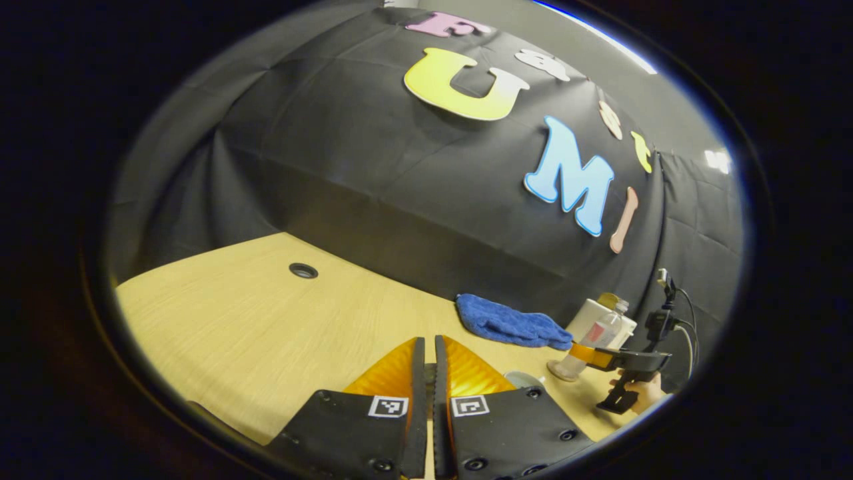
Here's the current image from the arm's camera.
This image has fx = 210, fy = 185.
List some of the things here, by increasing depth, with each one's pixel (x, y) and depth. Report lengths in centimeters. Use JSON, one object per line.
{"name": "blue towel", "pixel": [484, 318], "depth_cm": 41.3}
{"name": "blue letter M", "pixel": [561, 155], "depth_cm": 50.1}
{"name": "white box", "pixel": [591, 311], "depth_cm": 54.7}

